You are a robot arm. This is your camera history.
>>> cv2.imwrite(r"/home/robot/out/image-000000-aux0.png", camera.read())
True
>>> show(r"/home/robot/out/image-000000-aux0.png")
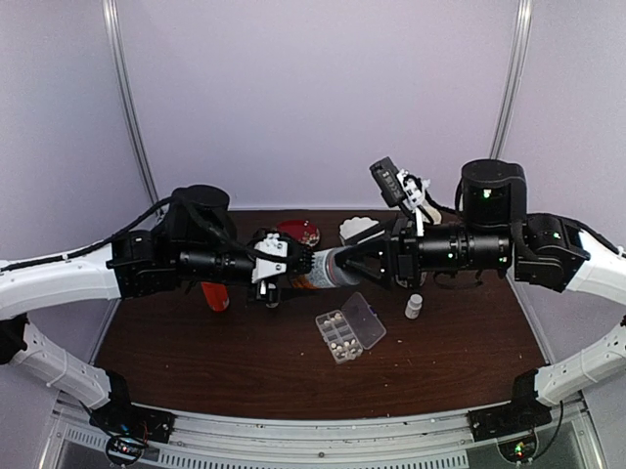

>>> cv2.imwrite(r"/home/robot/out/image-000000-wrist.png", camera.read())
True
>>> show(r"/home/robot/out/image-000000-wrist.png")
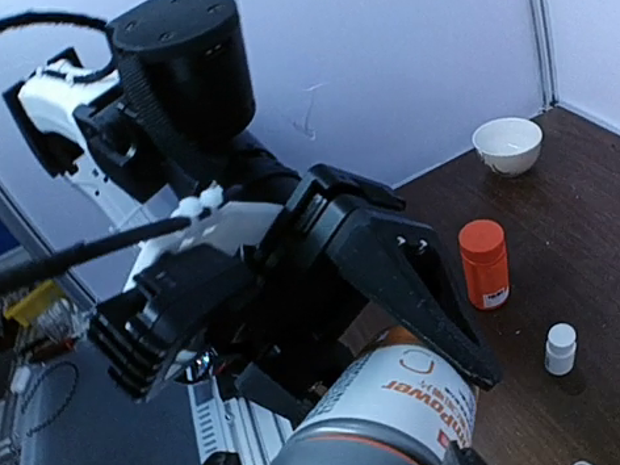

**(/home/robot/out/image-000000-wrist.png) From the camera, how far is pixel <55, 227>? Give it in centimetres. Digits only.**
67.8

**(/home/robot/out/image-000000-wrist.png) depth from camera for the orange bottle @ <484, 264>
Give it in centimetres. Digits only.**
46.6

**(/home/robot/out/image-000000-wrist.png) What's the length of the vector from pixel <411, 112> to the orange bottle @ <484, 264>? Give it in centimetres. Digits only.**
40.0

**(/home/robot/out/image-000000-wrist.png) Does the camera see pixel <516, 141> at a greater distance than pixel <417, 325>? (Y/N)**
Y

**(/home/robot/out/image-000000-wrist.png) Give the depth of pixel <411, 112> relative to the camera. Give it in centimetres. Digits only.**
77.4

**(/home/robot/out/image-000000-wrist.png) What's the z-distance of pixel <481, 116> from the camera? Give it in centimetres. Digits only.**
82.4

